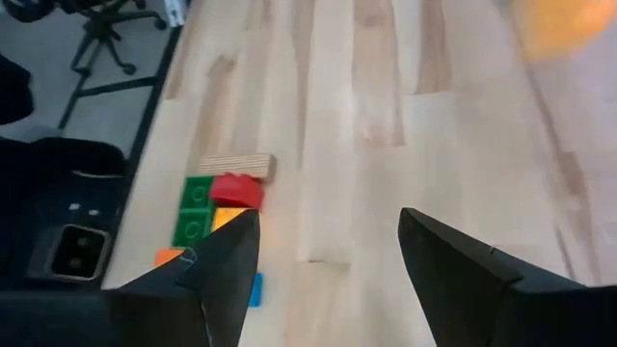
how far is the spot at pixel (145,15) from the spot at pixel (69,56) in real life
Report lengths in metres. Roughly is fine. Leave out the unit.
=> 0.65
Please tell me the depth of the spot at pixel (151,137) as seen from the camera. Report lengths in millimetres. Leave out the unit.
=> 351
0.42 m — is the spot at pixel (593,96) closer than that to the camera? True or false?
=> True.
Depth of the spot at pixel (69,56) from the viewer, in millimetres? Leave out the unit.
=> 2205
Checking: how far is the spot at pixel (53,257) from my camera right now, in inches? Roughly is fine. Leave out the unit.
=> 10
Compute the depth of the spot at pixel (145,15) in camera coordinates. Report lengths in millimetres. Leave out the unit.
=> 2097
